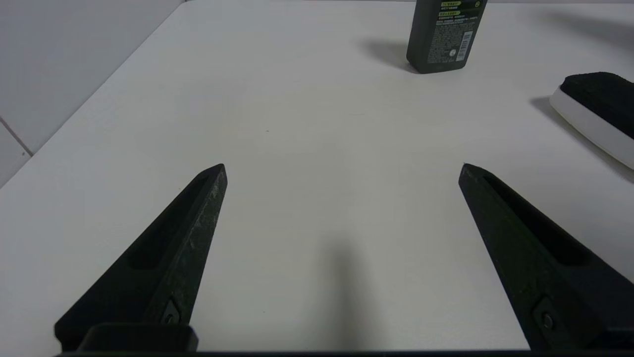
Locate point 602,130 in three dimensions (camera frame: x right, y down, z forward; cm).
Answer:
(27.8, -4.4, 30.4)

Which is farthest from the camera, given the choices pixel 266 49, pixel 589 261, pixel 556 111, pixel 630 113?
pixel 266 49

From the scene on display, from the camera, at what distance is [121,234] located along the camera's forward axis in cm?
25.8

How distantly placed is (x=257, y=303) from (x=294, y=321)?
0.029 m

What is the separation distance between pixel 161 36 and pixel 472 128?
0.494 metres

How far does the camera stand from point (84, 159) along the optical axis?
32.0 centimetres

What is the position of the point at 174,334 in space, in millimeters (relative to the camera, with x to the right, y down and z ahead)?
(-32, 36, 72)

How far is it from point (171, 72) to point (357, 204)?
33.4cm

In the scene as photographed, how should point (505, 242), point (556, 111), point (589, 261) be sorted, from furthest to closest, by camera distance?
point (556, 111)
point (505, 242)
point (589, 261)

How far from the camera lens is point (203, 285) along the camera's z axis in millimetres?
225

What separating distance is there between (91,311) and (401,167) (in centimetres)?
26.6

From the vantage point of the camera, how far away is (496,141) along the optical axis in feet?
1.072

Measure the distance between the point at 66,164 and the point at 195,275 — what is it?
29.1 cm

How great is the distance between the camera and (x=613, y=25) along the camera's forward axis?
1.752 ft

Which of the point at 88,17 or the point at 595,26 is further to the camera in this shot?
the point at 595,26

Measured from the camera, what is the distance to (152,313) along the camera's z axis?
0.084 m

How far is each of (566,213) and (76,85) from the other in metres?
0.527

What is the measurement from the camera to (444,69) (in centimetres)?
42.4

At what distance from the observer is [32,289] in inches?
8.91

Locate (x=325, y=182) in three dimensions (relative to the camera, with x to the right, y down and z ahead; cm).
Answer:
(1.0, 0.6, 29.1)

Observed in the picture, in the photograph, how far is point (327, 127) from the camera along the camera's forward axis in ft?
1.143

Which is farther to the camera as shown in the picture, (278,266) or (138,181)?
(138,181)

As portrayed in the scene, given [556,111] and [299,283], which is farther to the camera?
[556,111]
